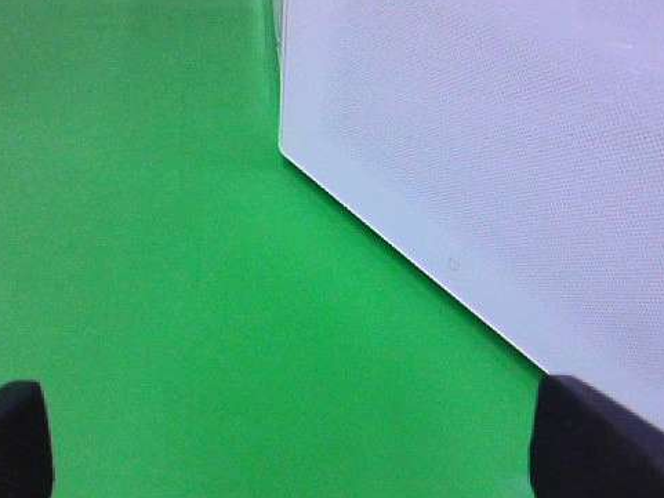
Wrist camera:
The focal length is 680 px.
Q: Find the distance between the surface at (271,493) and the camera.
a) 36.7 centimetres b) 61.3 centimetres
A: a) 36.7 centimetres
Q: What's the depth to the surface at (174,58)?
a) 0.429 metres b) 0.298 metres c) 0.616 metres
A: c) 0.616 metres
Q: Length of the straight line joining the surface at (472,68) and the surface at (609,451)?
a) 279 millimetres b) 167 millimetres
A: a) 279 millimetres
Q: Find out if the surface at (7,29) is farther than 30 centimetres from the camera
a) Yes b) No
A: a) Yes
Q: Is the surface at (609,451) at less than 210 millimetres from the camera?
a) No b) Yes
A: b) Yes
